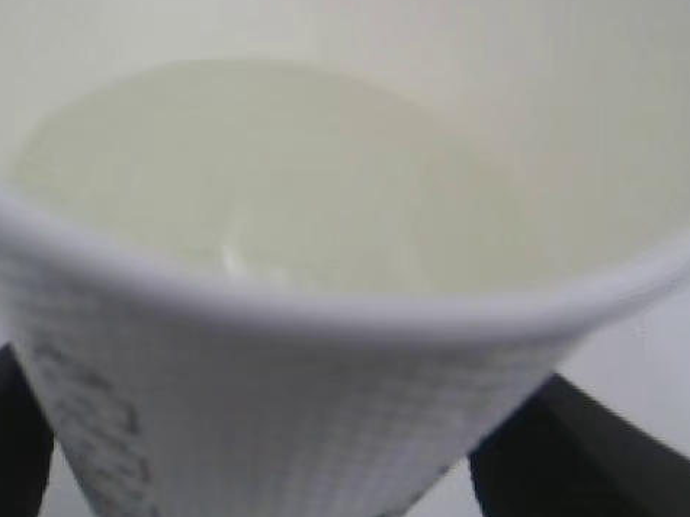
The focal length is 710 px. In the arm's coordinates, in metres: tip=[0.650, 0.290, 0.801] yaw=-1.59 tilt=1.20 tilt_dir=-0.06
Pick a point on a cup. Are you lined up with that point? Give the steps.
Cup: pixel (513, 39)
Where the gripper would land, going straight down: (237, 512)
Offset right in the image ≈ 0.028 m
Offset up in the image ≈ 0.026 m
Image right, in the arm's axes = (cos(yaw), sin(yaw)) = (cos(-1.59), sin(-1.59)) = (-0.019, -1.000)
Image up, in the arm's axes = (-sin(yaw), cos(yaw)) = (1.000, -0.019)
Move = offset right × image right + offset up × image up = 0.028 × (-0.019, -1.000) + 0.026 × (1.000, -0.019) = (0.025, -0.028) m
Goal = tip + move = (0.650, 0.290) + (0.025, -0.028) = (0.675, 0.262) m
Distance to move = √(0.025² + (-0.028)²) = 0.038 m
Lined up (within 0.02 m)? 0.038 ≥ 0.02, so no
